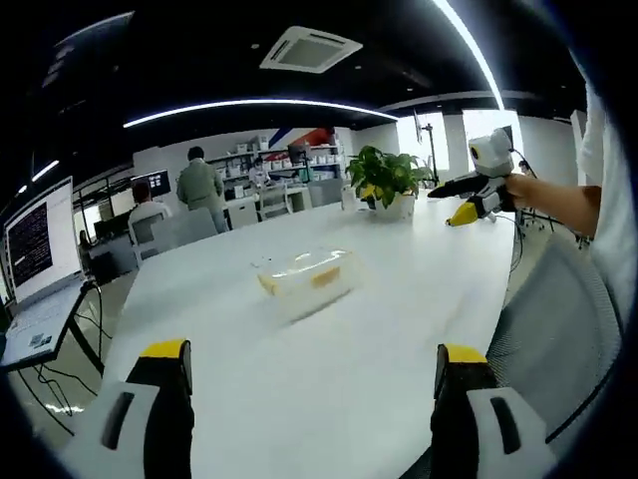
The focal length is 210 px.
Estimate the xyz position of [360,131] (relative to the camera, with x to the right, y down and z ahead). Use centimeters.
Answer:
(172.7, -446.6, 714.6)

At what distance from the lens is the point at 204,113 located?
12.575 feet

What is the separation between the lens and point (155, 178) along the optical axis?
7.983ft

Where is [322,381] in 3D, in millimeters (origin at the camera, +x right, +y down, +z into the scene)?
(9, 172, 231)

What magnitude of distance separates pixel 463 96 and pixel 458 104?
0.55m

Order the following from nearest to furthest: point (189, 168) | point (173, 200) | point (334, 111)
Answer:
point (189, 168) < point (173, 200) < point (334, 111)

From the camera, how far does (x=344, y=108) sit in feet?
16.01

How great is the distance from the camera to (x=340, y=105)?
4676 mm

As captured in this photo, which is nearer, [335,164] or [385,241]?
[385,241]

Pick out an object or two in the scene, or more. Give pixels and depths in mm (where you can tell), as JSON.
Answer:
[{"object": "white tabletop", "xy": [340, 379], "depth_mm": 230}, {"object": "potted plant", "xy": [384, 182], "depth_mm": 808}, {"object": "laptop", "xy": [40, 269]}, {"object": "clear plastic food container", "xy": [304, 276]}]

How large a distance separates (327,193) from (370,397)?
2633mm

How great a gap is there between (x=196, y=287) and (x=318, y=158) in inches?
266.96

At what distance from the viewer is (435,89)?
3.43 m

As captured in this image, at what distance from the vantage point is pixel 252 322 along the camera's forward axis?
364 millimetres

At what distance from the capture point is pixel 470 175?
0.31m

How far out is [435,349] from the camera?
9.44 inches

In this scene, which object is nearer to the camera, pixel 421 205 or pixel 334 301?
pixel 334 301

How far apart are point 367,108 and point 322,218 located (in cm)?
586.0
